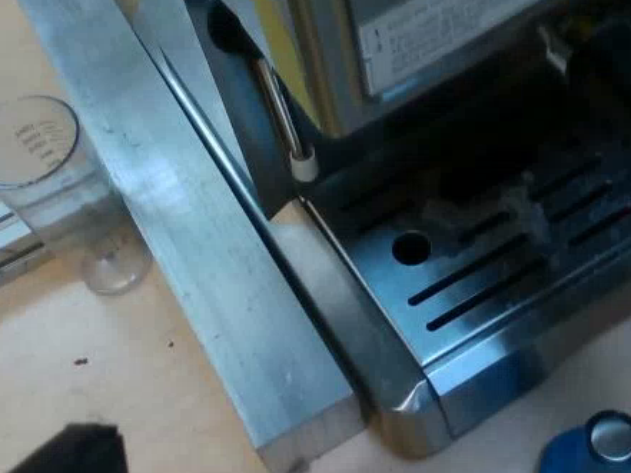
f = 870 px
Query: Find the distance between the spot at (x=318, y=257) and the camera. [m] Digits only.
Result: 0.42
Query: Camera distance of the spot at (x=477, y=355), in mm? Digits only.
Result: 381
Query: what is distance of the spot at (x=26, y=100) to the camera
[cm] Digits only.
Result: 42
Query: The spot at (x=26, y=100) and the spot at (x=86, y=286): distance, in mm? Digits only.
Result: 117
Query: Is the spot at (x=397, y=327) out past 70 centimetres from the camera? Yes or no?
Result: No.
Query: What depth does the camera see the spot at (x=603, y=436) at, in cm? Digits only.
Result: 34
